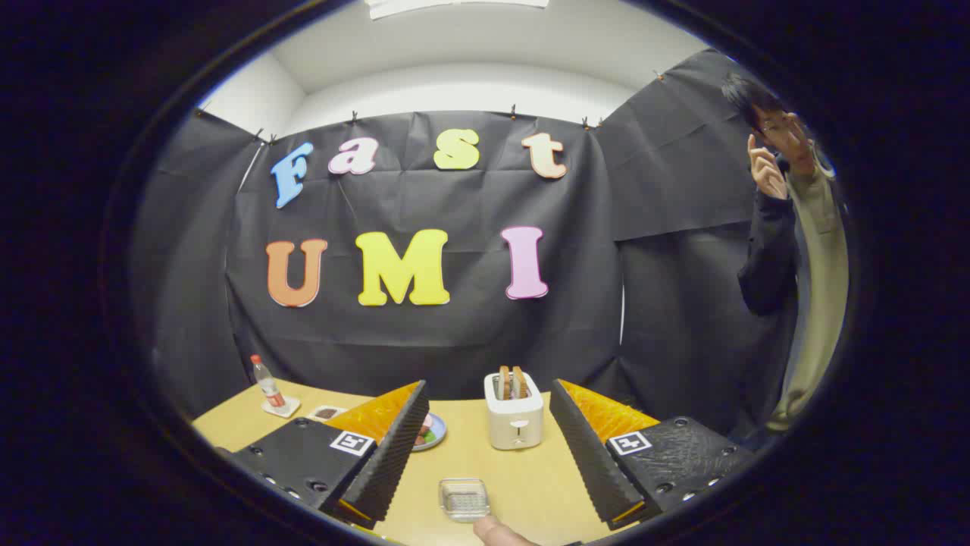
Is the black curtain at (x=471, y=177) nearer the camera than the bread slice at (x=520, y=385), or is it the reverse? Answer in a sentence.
It looks like the bread slice is nearer.

